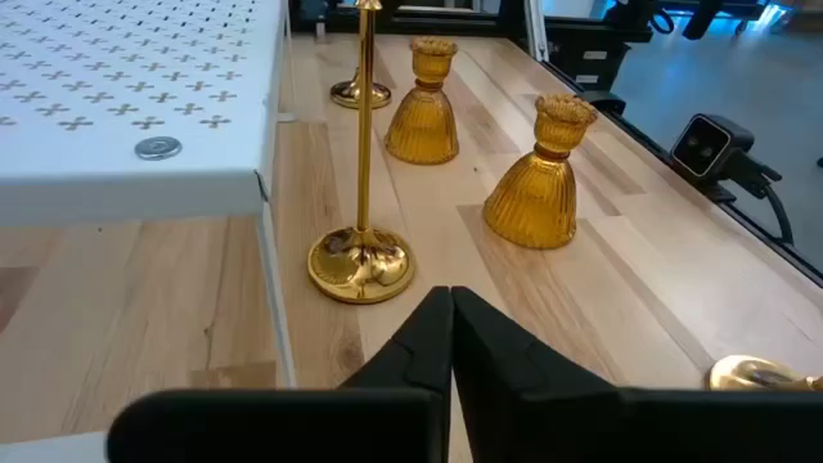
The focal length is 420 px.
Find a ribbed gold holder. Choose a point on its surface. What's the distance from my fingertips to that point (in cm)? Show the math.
Where the fingertips would meet: pixel (453, 308), depth ≈ 11.0 cm
Ribbed gold holder: pixel (421, 136), depth ≈ 38.4 cm
Forward = object depth - fingertip depth = 38.4 - 11.0 = 27.4 cm
Right of the fingertips ≈ -0.4 cm
Down from the fingertips ≈ -11.0 cm
Total distance = √(forward² + right² + down²) = √(27.4² + (-0.4)² + (-11.0)²) = 29.5 cm
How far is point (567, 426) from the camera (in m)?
0.043
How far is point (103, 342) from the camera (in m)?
0.221
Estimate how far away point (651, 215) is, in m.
0.356
